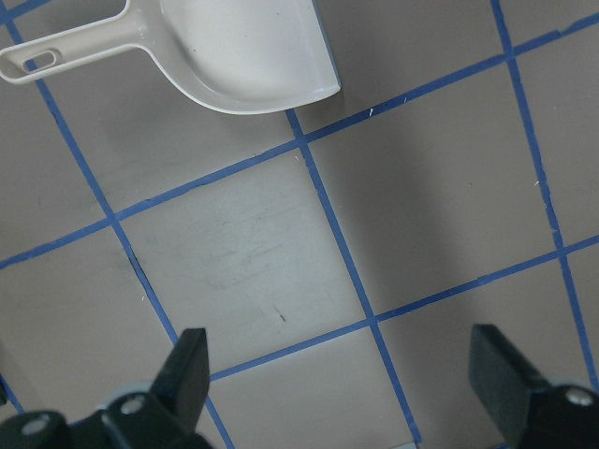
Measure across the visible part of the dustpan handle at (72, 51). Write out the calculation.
Actual span ≈ 3.1 cm
Edge pixels: (65, 31), (78, 65)
Apparent span = √((78 − 65)² + (65 − 31)²) = 36 px
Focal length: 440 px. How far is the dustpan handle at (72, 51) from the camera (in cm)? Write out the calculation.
Depth = focal length × actual span / apparent span = 440 × 3.1 / 36 = 37.9 cm
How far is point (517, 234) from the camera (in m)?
0.515
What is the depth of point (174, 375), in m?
0.110
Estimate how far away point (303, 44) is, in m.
0.462
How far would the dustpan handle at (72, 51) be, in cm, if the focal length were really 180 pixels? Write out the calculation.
Depth = focal length × actual span / apparent span = 180 × 3.1 / 36 = 15.5 cm
